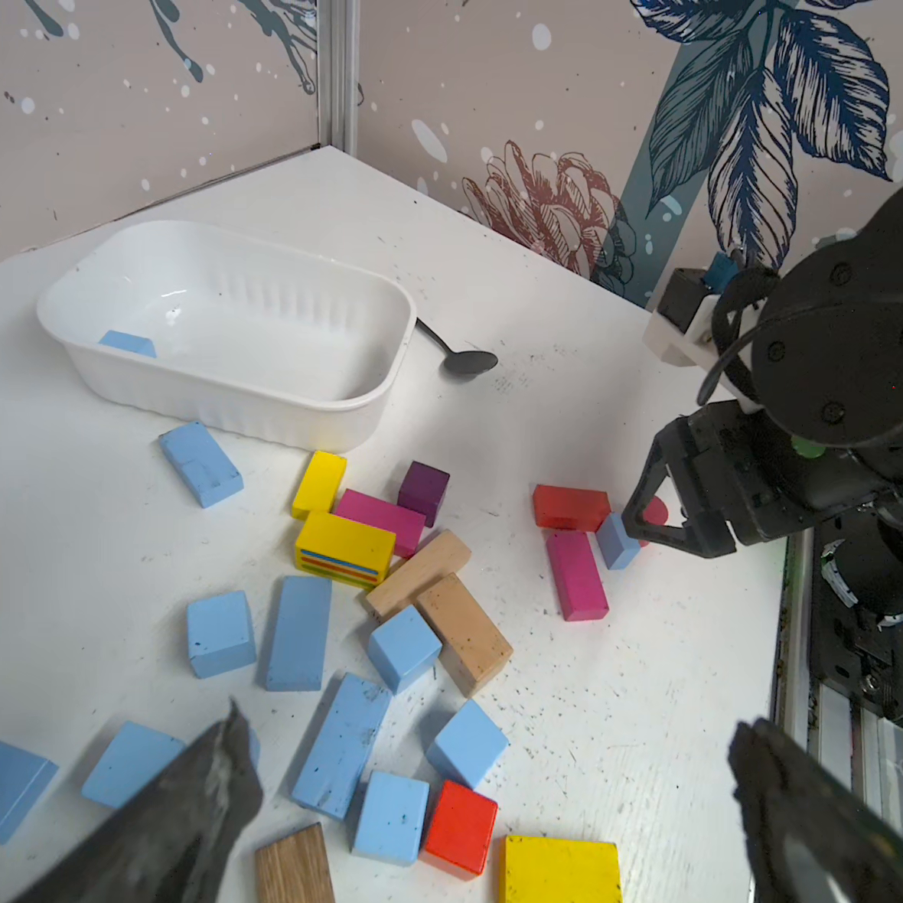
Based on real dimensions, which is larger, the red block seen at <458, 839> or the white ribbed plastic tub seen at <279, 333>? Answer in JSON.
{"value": "white ribbed plastic tub"}
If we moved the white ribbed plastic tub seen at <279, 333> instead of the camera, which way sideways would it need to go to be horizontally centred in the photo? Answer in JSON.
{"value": "right"}
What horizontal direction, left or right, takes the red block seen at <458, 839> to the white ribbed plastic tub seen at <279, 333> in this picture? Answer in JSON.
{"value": "left"}
